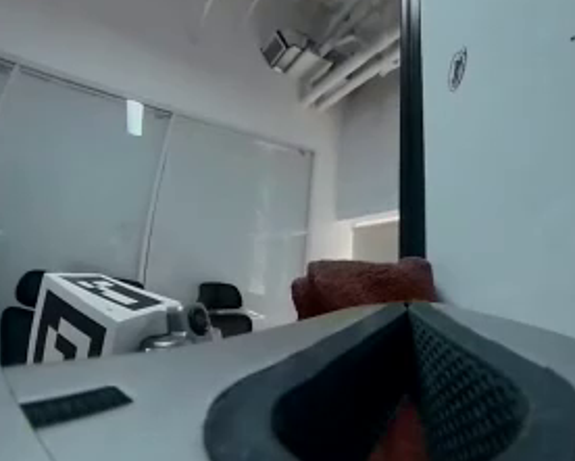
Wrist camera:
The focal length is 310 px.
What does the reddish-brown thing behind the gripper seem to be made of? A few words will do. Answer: Soft, fuzzy fabric, like towelling
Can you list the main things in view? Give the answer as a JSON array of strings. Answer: ["white block with black marker patterns", "reddish-brown fuzzy cloth", "black chairs", "glass panels", "ceiling pipes", "white panel with a dark edge", "gripper"]
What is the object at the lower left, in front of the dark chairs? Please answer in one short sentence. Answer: It is a white box-like block with bold black square marker patterns on its faces.
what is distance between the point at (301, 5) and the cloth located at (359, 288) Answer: about 3.27 m
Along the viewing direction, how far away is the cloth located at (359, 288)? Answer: about 0.17 m
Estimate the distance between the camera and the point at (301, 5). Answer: about 2.62 m
